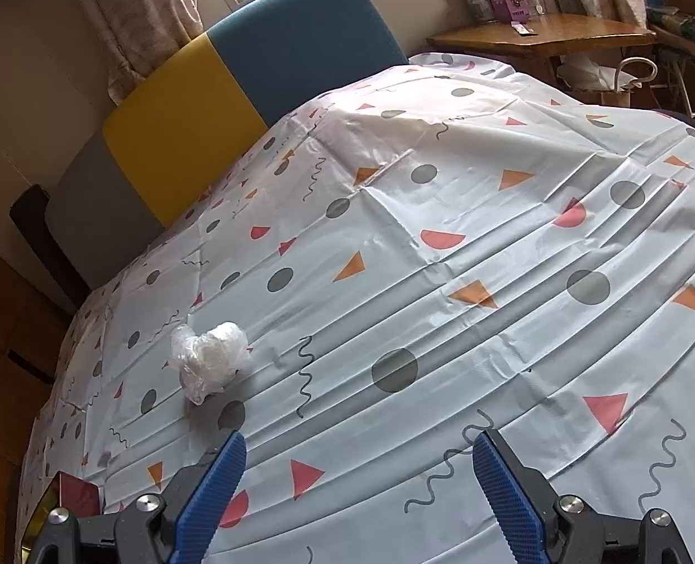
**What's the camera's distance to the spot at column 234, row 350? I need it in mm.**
259

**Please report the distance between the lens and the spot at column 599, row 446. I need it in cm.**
12.2

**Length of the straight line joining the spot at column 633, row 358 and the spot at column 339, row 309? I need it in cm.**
21.0

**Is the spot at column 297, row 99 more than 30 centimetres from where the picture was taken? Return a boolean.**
True

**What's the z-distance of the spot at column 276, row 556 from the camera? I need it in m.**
0.156

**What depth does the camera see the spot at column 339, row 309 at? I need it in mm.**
268

